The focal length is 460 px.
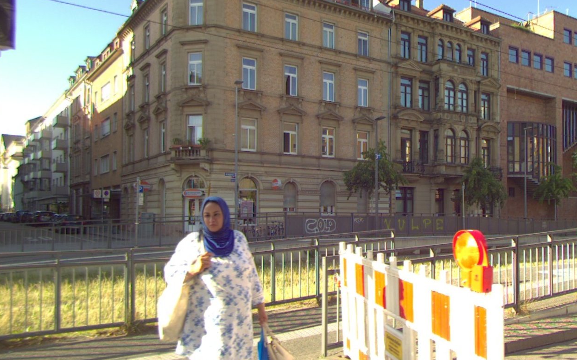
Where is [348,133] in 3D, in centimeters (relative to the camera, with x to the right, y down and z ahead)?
(443, -331, 3333)

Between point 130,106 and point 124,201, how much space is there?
749 cm

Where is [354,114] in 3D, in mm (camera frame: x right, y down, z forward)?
(4892, -4654, 33518)

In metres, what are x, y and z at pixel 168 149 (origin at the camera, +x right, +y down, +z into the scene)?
(-7.60, -1.83, 30.23)

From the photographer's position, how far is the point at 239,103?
97.2ft

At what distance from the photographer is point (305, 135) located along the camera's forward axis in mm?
31783

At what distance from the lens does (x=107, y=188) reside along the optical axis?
36336 millimetres

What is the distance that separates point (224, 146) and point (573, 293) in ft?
81.1

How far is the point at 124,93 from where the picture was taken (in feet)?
127

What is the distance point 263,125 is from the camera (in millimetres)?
30517

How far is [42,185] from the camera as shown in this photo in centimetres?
6830

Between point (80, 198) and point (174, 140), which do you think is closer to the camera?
point (174, 140)

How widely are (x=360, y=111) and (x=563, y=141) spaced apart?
27.3 metres

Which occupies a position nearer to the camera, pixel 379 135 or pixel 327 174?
pixel 327 174

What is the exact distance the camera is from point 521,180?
41.7 metres

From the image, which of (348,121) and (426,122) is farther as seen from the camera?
(426,122)

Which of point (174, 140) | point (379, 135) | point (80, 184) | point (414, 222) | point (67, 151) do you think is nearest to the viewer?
point (414, 222)

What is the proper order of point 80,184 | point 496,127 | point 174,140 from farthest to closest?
point 80,184 → point 496,127 → point 174,140

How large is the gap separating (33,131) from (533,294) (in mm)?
82146

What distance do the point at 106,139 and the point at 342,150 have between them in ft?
73.5

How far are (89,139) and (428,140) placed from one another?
3348 cm

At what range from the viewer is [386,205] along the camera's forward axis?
34.4 m

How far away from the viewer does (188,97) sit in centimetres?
2948
